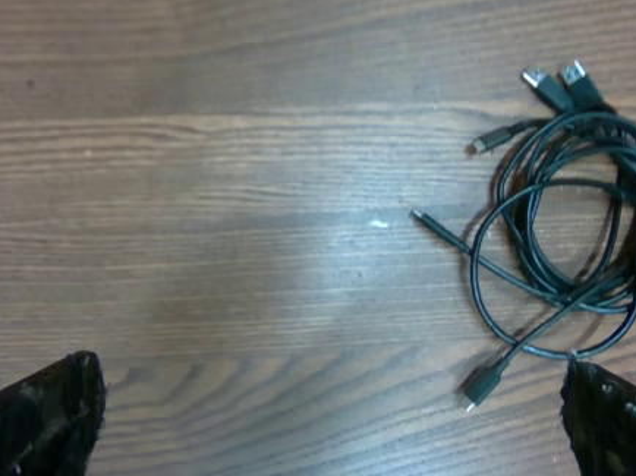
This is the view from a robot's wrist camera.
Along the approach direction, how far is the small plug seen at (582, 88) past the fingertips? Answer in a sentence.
Ignoring sideways offset, the small plug seen at (582, 88) is ahead of the fingertips along the approach axis by 26.4 centimeters.
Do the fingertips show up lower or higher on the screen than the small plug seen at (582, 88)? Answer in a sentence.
In the image, the fingertips appear lower than the small plug seen at (582, 88).
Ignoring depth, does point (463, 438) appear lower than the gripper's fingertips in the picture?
Yes.
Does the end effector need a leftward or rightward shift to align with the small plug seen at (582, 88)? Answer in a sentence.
The small plug seen at (582, 88) is positioned to the gripper's right.
